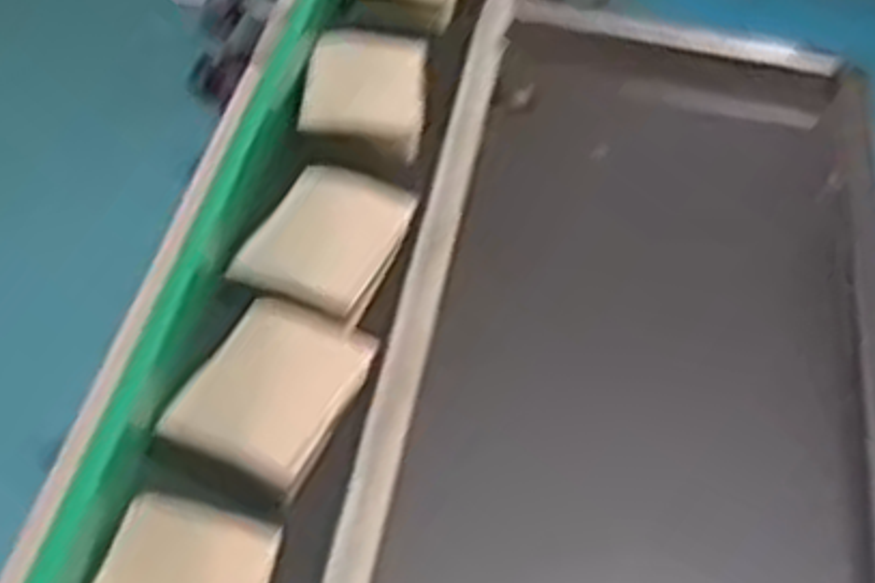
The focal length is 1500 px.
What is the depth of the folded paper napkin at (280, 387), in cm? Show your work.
Opposite edges: (319, 316), (224, 467)
Real size ≈ 9.0 cm
Apparent size = √((319 − 224)² + (467 − 316)²) = 178 px
Distance = focal length × real size / apparent size = 1500 × 9.0 / 178 = 75.8 cm
